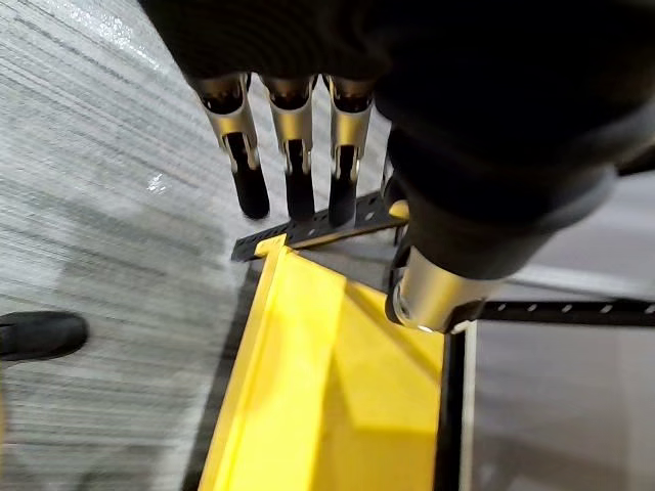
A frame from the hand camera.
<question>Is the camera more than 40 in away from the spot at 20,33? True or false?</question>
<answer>False.</answer>
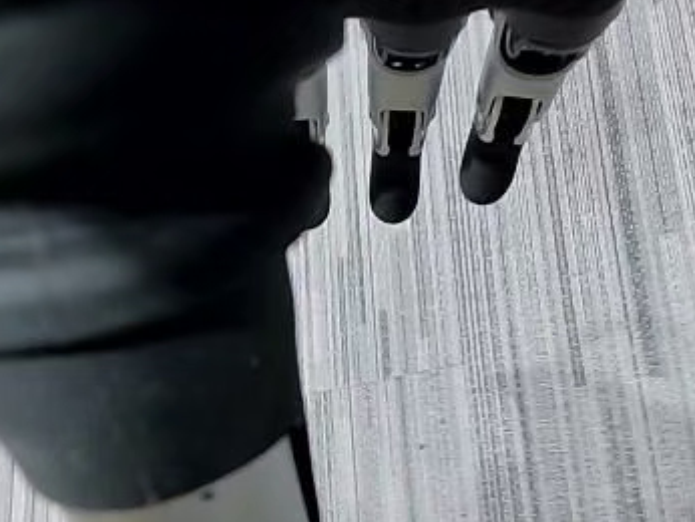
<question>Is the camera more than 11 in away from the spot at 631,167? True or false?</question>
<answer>True.</answer>
